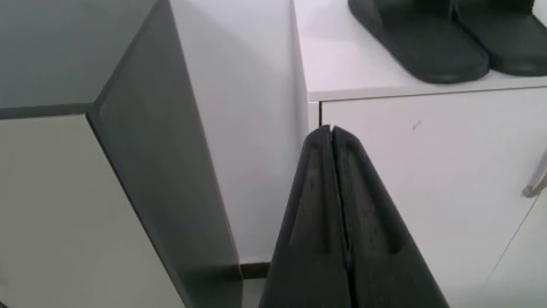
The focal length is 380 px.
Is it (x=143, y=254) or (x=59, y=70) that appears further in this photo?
(x=143, y=254)

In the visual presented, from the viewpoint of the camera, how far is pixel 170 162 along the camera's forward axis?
0.432 m

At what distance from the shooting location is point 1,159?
0.303 m

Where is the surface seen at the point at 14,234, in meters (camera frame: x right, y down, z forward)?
(-0.242, 0.075, 0.369)

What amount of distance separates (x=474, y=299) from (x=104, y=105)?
49.3cm

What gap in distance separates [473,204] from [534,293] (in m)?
0.251

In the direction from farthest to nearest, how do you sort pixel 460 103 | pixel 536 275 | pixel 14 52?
pixel 536 275 → pixel 14 52 → pixel 460 103

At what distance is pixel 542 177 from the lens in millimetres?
310

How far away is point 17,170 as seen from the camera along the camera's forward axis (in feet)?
1.022

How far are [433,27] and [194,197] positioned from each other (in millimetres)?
368

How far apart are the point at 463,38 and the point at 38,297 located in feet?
1.686

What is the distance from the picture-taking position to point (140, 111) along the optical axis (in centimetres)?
35.2

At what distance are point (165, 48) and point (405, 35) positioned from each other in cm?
27.2

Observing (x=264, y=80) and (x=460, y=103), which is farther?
(x=264, y=80)

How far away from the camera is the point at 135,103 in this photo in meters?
0.341

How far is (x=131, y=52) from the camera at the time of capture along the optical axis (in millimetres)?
337

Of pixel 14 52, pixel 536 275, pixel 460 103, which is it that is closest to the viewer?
pixel 460 103

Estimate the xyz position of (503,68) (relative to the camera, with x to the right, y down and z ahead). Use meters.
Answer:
(0.156, -0.058, 0.243)

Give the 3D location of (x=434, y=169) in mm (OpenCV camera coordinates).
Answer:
(134, 13, 304)

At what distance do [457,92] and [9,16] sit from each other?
1.445ft

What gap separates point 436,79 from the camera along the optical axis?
24.2cm

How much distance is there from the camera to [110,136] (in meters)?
0.293

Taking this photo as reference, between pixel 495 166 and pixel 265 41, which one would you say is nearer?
pixel 495 166
